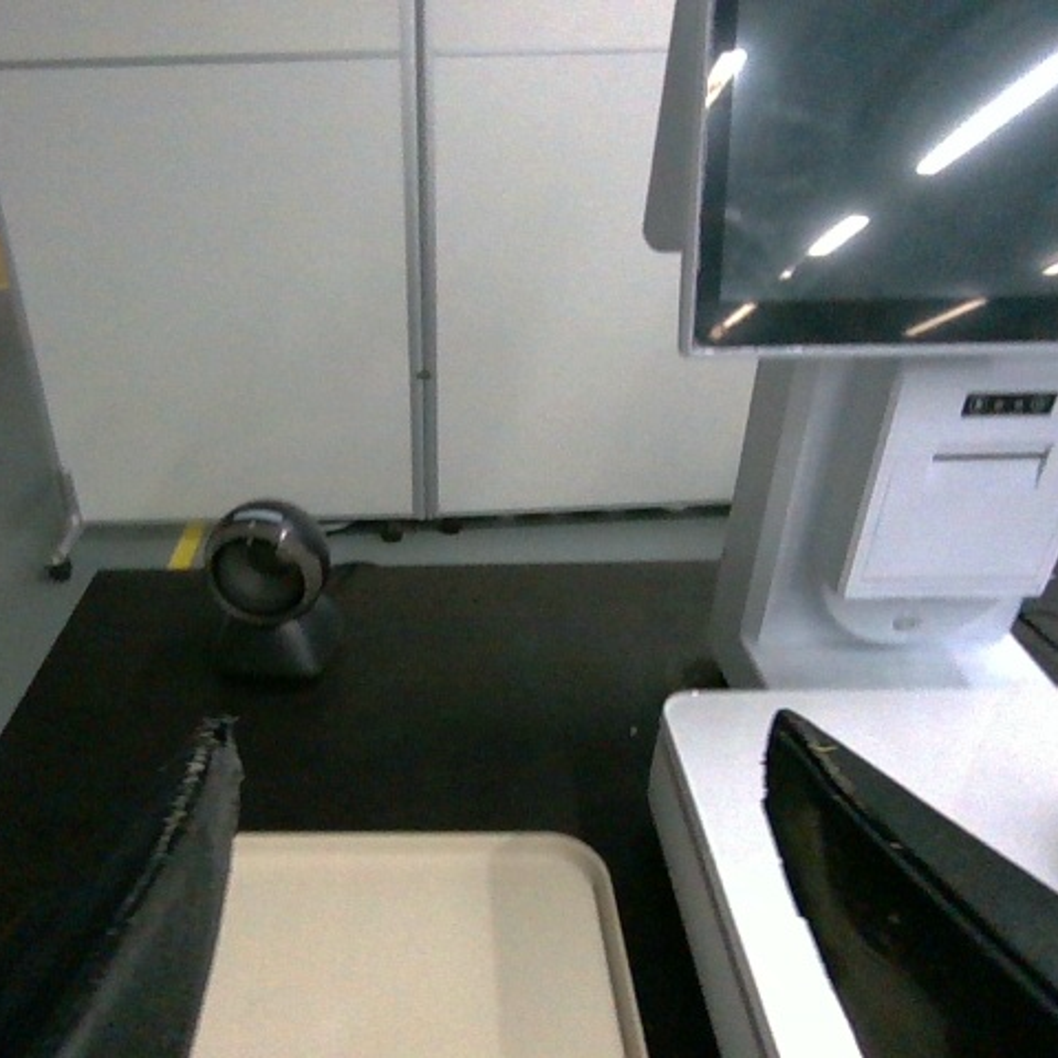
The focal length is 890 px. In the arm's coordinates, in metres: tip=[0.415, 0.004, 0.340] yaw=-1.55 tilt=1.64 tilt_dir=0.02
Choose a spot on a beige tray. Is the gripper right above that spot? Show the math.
Beige tray: at (428, 946)
Going straight down, the gripper lands: below the picture
Error right in the picture ≈ -0.005 m
Error up in the picture ≈ 0.250 m
Picture right, in the arm's axes = (cos(yaw), sin(yaw)) = (cos(-1.55), sin(-1.55)) = (0.021, -1.000)
Picture up, in the arm's axes = (-sin(yaw), cos(yaw)) = (1.000, 0.021)
Move = error right × picture right + error up × picture up = -0.005 × (0.021, -1.000) + 0.250 × (1.000, 0.021) = (0.250, 0.010) m
Goal = tip + move = (0.415, 0.004) + (0.250, 0.010) = (0.665, 0.014) m
Distance to move = √(0.250² + 0.010²) = 0.250 m
Lined up (within 0.02 m)? 0.250 ≥ 0.02, so no
